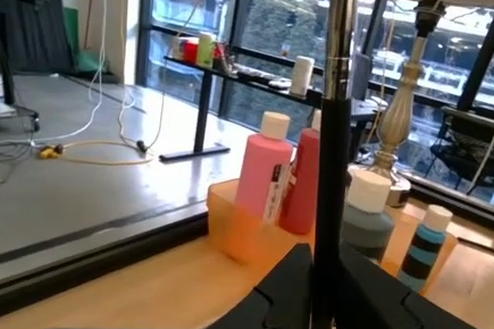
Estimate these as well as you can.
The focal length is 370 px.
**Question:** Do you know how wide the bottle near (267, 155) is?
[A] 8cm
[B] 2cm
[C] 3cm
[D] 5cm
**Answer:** [D] 5cm

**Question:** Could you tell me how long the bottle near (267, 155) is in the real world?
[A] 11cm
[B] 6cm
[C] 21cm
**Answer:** [A] 11cm

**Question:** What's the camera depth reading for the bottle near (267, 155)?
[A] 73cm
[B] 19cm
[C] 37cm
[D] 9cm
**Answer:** [C] 37cm

